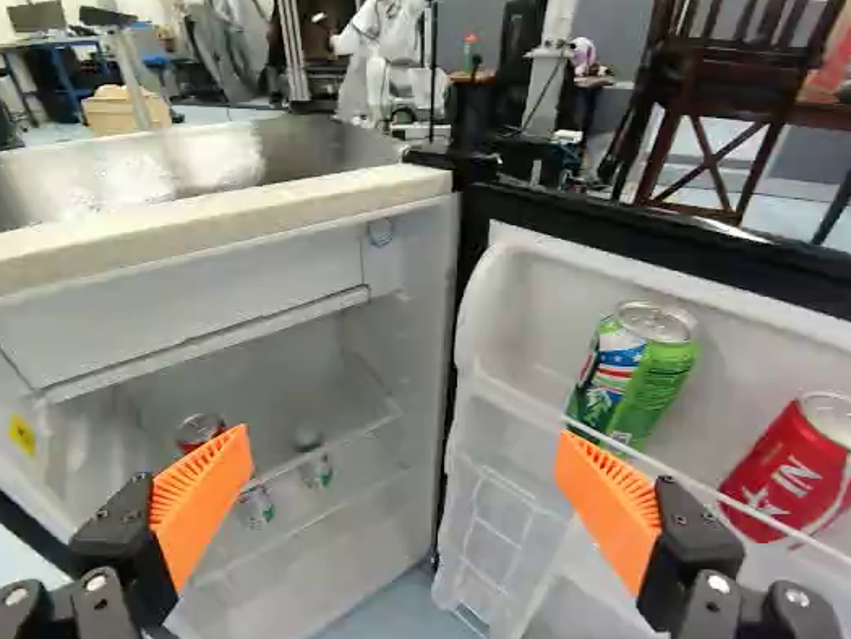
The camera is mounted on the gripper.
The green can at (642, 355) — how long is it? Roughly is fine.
0.10 m.
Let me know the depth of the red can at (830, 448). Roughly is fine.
0.20 m.
